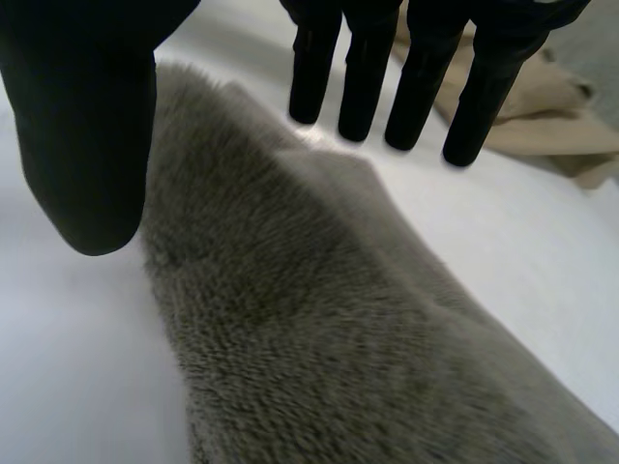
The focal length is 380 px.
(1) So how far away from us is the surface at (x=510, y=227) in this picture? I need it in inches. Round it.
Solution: In camera coordinates, the surface at (x=510, y=227) has a depth of 14 inches.
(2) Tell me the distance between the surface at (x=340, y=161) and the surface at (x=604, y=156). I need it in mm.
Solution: The distance separating the surface at (x=340, y=161) and the surface at (x=604, y=156) is roughly 370 millimeters.
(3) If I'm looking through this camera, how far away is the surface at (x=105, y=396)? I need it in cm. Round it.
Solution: From the lens, the surface at (x=105, y=396) is about 15 centimeters away.
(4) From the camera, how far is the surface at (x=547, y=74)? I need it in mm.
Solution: The estimated depth of the surface at (x=547, y=74) from the camera is 399 millimeters.
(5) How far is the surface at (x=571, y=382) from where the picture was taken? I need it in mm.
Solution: Relative to the camera, the surface at (x=571, y=382) sits at a depth of 265 millimeters.
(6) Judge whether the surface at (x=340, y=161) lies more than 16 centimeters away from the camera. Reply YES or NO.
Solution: YES
